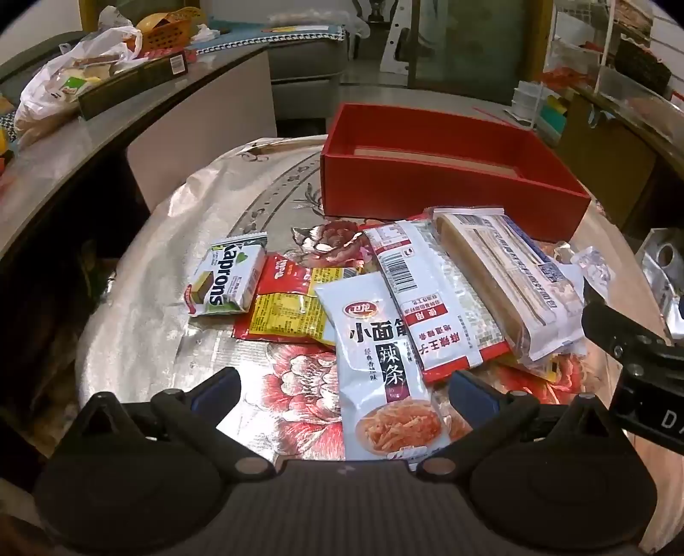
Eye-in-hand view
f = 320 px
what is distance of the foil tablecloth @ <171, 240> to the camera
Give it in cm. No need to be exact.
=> 30
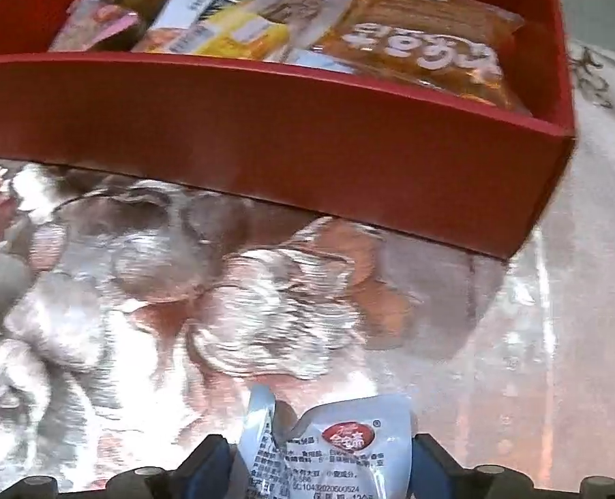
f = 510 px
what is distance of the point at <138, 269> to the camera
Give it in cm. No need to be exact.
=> 20
